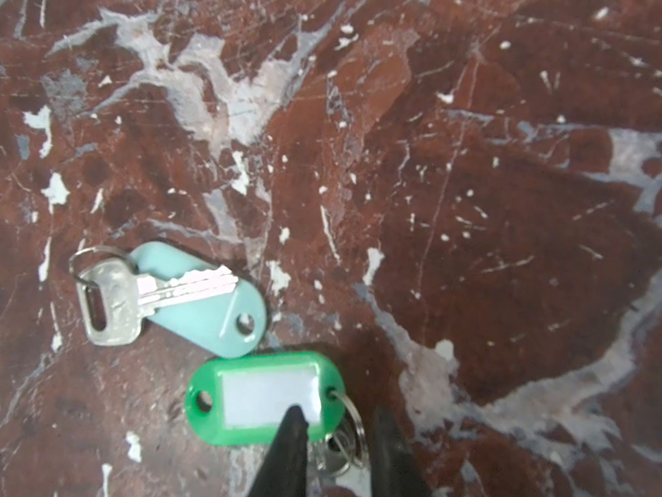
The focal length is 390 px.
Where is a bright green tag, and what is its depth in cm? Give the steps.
Position in the image: (242, 392)
Endpoints: (185, 402), (343, 394)
Size in pixels = √((343 − 185)² + (402 − 394)²) = 158 px
Actual size ≈ 4.8 cm
Distance = focal length × actual size ÷ size in pixels = 390 × 4.8 ÷ 158 = 11.8 cm
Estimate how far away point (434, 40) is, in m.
0.112
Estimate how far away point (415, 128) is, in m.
0.112
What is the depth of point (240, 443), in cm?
11.1
